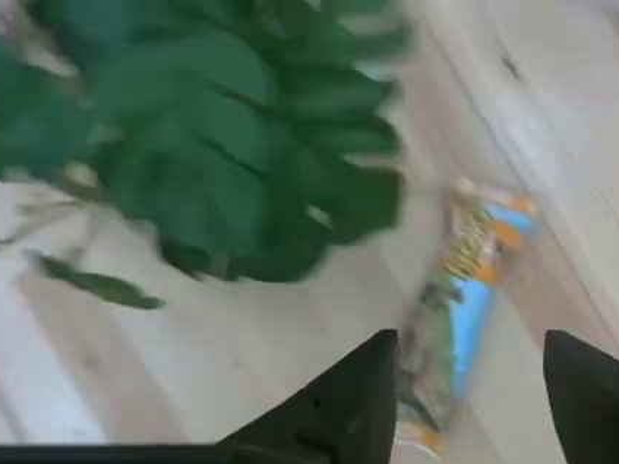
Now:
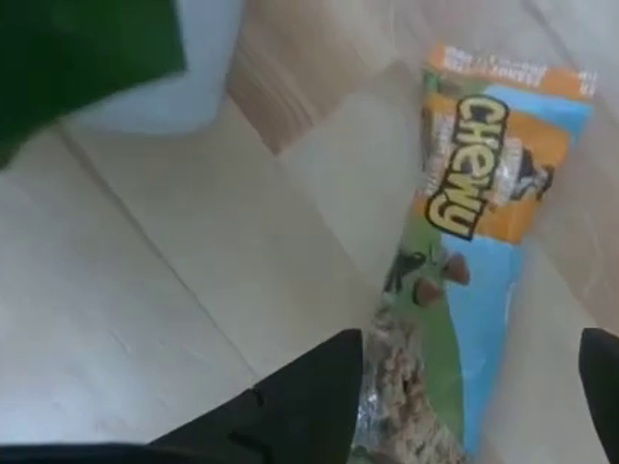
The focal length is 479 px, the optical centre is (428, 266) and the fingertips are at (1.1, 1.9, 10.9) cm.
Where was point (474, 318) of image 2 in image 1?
[465, 322]
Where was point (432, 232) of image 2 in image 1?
[447, 274]
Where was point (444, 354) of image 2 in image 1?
[446, 339]
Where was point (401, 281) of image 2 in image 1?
[426, 298]
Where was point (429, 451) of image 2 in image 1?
[433, 393]
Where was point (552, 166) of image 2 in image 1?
[511, 247]
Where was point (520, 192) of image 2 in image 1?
[494, 259]
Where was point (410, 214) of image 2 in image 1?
[435, 264]
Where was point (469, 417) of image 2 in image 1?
[456, 376]
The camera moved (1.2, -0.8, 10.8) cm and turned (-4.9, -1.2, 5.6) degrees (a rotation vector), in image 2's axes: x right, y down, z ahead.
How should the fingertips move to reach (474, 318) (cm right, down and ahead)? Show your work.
In image 1: (465, 322)
Lens distortion: small
Corrected for the turn = (465, 322) rotated by (4.9, 1.2, -5.6) degrees = (478, 277)
Parallax in y = 277 - 318 = -41 px
Pixels from centre = 277 - 266 = 11 px
Depth = (focal length * move down - pixels from centre * move ahead) / parallax = (479 * (-0.8) - 11 * 10.8) / (-41) = (-383.2 - 118.8) / (-41) = -502 / (-41) = 12.2 cm
Right of the camera = (x - centre x) * depth / focal length = (474 - 428) * 12.2 / 479 = 1.2 cm
Down from the camera = (y - centre y) * depth / focal length = (318 - 266) * 12.2 / 479 = 1.3 cm
Offset = (right, down, depth) - fingertips = (1.2, 1.3, 12.2) - (1.1, 1.9, 10.9) = (0.1, -0.6, 1.3) cm
Between the fingers? maybe
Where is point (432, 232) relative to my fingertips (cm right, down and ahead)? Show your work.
In image 1: (447, 274)
Lens distortion: small
Corrected for the turn = (447, 274) rotated by (4.9, 1.2, -5.6) degrees = (456, 231)
Parallax in x = 456 - 432 = 24 px
Pixels from centre = 456 - 428 = 28 px
Depth = (focal length * move right - pixels from centre * move ahead) / parallax = (479 * 1.2 - 28 * 10.8) / 24 = (574.8 - 302.4) / 24 = 272.4 / 24 = 11.3 cm
Right of the camera = (x - centre x) * depth / focal length = (432 - 428) * 11.3 / 479 = 0.1 cm
Down from the camera = (y - centre y) * depth / focal length = (232 - 266) * 11.3 / 479 = -0.8 cm
Offset = (right, down, depth) - fingertips = (0.1, -0.8, 11.3) - (1.1, 1.9, 10.9) = (-1.0, -2.7, 0.4) cm
Between the fingers? no
